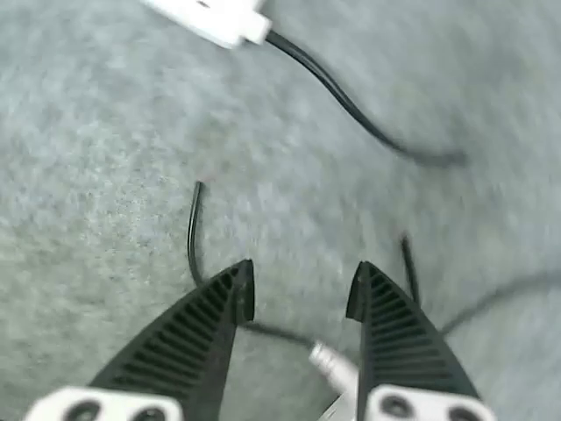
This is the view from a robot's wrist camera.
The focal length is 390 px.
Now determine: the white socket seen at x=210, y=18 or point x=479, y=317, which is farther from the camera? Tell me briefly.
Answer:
Point x=479, y=317, by depth.
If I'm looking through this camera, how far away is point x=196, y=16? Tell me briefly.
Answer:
Estimated at 16.5 cm.
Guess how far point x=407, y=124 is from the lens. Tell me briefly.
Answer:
Estimated at 20.9 cm.
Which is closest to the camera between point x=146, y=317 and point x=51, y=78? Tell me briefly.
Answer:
Should be point x=51, y=78.
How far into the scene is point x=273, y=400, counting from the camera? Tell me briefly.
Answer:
Close to 22.9 cm.
